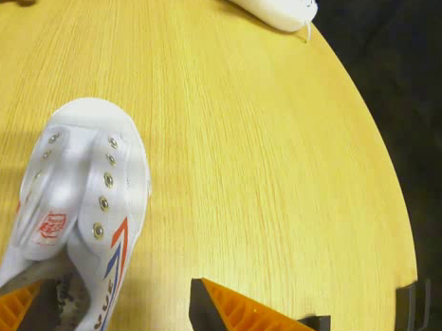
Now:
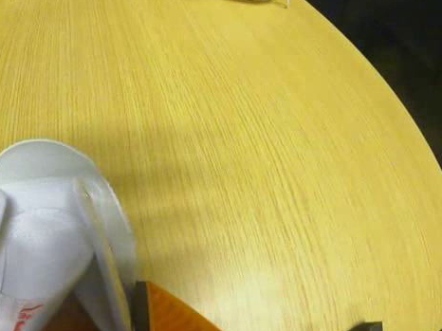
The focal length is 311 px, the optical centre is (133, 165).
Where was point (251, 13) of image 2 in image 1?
[273, 41]
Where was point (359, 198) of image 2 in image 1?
[327, 208]
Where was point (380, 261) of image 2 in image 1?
[337, 264]
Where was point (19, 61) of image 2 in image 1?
[66, 37]
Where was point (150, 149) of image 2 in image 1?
[166, 132]
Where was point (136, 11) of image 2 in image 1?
[176, 18]
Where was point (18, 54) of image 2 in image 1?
[66, 31]
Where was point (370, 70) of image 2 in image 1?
[364, 110]
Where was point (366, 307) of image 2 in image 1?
[318, 302]
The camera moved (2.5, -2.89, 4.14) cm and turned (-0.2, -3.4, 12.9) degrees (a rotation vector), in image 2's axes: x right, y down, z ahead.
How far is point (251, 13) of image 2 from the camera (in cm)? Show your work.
Same point in image 1: (273, 41)
Lens distortion: too large to triangulate
Depth ≈ 33.7 cm
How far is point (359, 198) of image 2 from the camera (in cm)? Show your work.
Same point in image 1: (327, 208)
Lens distortion: too large to triangulate
Depth ≈ 20.4 cm
